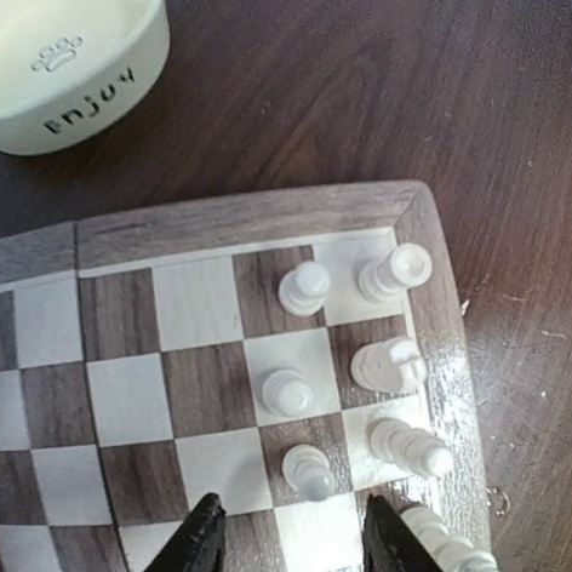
How far is the board near x=116, y=339 displaced vertically from the end effector's aim, in the end effector frame?
Answer:
up 1.9 centimeters
How far is the small white bowl near x=35, y=73 displaced vertically from the end effector's aim, in the end effector frame?
Options: up 13.0 centimeters | down 13.0 centimeters
Answer:
up 13.0 centimeters
Estimate how far the small white bowl near x=35, y=73 sits to the left or right of the gripper tips.
Options: left 13.9 centimeters | right 13.9 centimeters
Answer:
left 13.9 centimeters
how far forward must the claw go to be level with the board near x=116, y=339
Options: 1.4 centimeters | 3.5 centimeters | 2.2 centimeters | 5.5 centimeters
Answer:
5.5 centimeters
Please report the left/right offset of the board near x=116, y=339 from the gripper.
Options: left 6.3 centimeters | right 6.3 centimeters
Answer:
left 6.3 centimeters
Forward gap along the approach axis between gripper tips and the small white bowl near x=35, y=73?
Options: 13.8 centimeters | 19.6 centimeters
Answer:
13.8 centimeters
